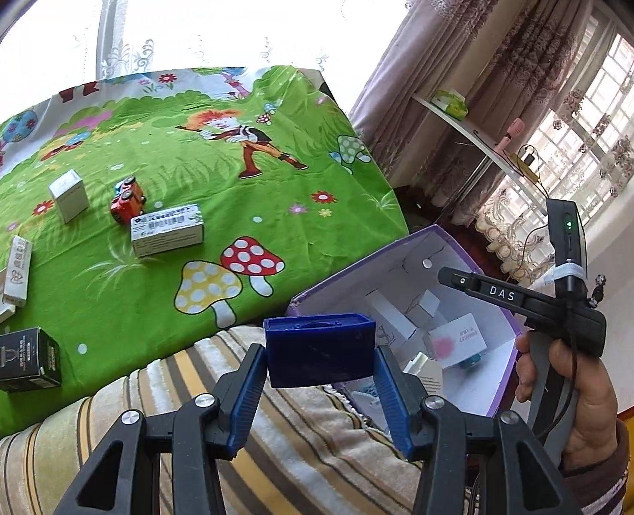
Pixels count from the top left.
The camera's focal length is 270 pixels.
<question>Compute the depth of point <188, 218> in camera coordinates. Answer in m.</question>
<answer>0.234 m</answer>
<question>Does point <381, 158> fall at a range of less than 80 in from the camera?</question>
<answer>yep</answer>
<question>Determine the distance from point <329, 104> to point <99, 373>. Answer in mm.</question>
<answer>493 mm</answer>
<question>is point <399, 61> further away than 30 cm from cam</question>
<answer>yep</answer>
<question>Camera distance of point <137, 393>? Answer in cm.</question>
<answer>12.3 cm</answer>
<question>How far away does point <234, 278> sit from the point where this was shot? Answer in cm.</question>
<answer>24.2 cm</answer>
